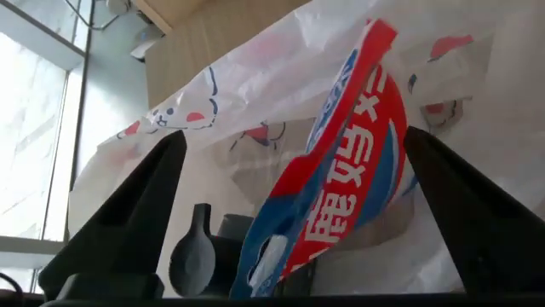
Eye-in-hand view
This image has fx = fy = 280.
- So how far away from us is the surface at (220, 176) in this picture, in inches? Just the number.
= 11.0
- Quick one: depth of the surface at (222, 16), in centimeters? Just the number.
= 44.2
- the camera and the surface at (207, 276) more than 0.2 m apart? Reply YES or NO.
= NO
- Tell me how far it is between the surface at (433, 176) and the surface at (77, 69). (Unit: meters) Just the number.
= 2.960
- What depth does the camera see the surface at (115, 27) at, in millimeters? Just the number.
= 2429
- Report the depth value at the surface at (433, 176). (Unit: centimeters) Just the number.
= 9.3
